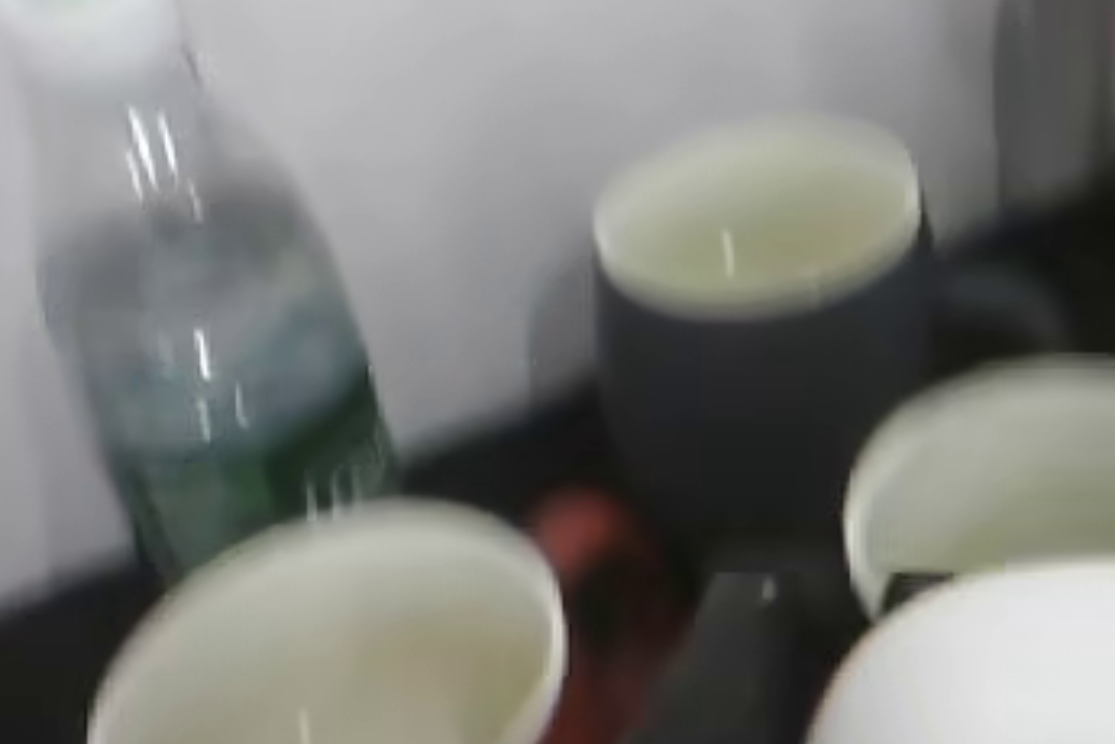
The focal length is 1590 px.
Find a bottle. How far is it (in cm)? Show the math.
Pixel: (198, 315)
Edge pixels: (41, 293), (292, 190)
Span in the image = sqrt((292 - 41)^2 + (293 - 190)^2) = 271 px
Actual span ≈ 5.1 cm
Distance = focal length * actual span / span in the image = 1590 * 5.1 / 271 = 29.9 cm
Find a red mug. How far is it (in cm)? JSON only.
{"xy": [363, 710], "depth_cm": 29.7}
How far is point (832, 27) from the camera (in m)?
0.44
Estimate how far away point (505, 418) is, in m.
0.44
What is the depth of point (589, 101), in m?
0.41
